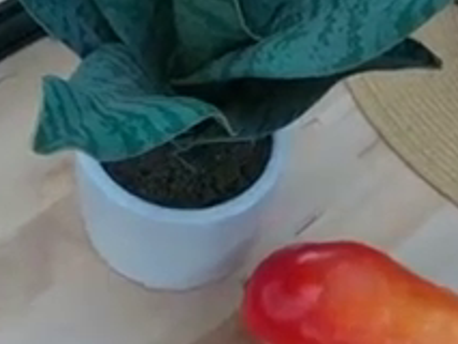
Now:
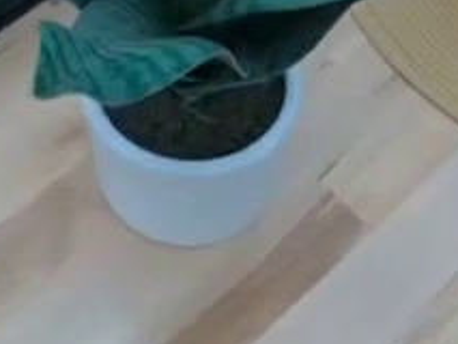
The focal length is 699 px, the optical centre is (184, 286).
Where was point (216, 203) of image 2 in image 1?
[196, 250]
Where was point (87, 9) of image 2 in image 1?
[88, 60]
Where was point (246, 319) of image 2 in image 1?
out of view
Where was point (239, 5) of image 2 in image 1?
[235, 68]
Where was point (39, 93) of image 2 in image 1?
[39, 148]
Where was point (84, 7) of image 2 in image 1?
[86, 57]
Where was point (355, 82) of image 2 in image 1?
[340, 143]
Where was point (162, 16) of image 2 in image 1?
[158, 67]
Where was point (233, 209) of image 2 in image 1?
[213, 258]
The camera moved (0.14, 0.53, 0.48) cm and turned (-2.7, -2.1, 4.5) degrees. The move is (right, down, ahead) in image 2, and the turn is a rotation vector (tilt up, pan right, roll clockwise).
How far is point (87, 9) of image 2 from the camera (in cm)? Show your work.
Same point in image 1: (88, 60)
Lens distortion: small
With the camera's turn undone = (88, 60) rotated by (2.7, 2.1, -4.5) degrees = (94, 32)
Shift in y = 32 - 9 = 23 px
Pixels from centre = 32 - 286 = -254 px
Depth = (focal length * move down - pixels from centre * move ahead) / shift = (699 * 0.53 - (-254) * 0.48) / 23 = (370.47 - (-121.92)) / 23 = 492.39 / 23 = 21.4 cm
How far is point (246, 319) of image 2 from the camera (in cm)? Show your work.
Same point in image 1: out of view, so can't triangulate
Depth ≈ 33.9 cm
